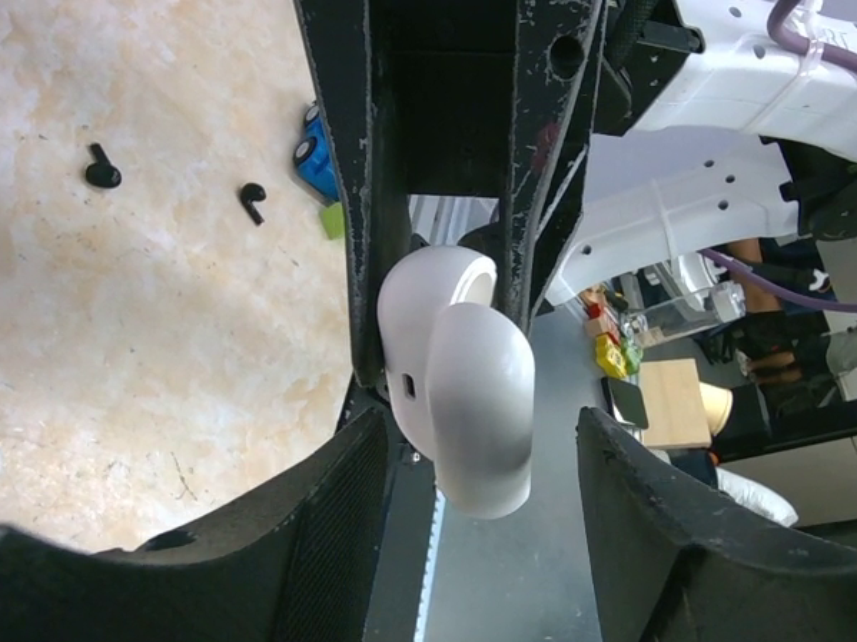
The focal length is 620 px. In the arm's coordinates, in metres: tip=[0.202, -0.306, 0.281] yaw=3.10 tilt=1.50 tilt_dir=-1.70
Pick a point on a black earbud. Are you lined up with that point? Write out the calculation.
Black earbud: at (251, 192)
Going straight down, the gripper lands at: (437, 439)
Offset right in the picture ~ 0.038 m, after correcting for the viewing angle (in raw pixels, the point is left of the landing spot)
Offset up in the picture ~ 0.286 m
Picture right, in the arm's axes = (cos(yaw), sin(yaw)) = (cos(3.10), sin(3.10)) = (-0.999, 0.042)
Picture up, in the arm's axes = (-sin(yaw), cos(yaw)) = (-0.042, -0.999)
Move = offset right * picture right + offset up * picture up = 0.038 * (-0.999, 0.042) + 0.286 * (-0.042, -0.999) = (-0.050, -0.284) m
New position = tip + move = (0.202, -0.306) + (-0.050, -0.284) = (0.152, -0.590) m
Length of the move = sqrt((-0.050)**2 + (-0.284)**2) = 0.288 m
Lined up (within 0.02 m)? 0.288 >= 0.02, so no
